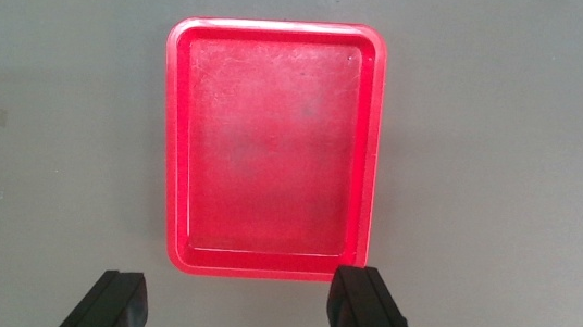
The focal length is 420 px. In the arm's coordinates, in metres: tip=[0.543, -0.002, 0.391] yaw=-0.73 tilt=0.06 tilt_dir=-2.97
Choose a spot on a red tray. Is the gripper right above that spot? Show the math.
Red tray: at (273, 101)
Going straight down, the gripper lands at: (268, 139)
Error right in the image ≈ 0.007 m
Error up in the image ≈ 0.051 m
Image right, in the arm's axes = (cos(yaw), sin(yaw)) = (cos(-0.73), sin(-0.73)) = (0.745, -0.667)
Image up, in the arm's axes = (-sin(yaw), cos(yaw)) = (0.667, 0.745)
Move = error right × image right + error up × image up = 0.007 × (0.745, -0.667) + 0.051 × (0.667, 0.745) = (0.039, 0.033) m
Target = tip + move = (0.543, -0.002) + (0.039, 0.033) = (0.582, 0.031) m
Length of the move = √(0.039² + 0.033²) = 0.051 m
Lined up (within 0.02 m)? 0.051 ≥ 0.02, so no
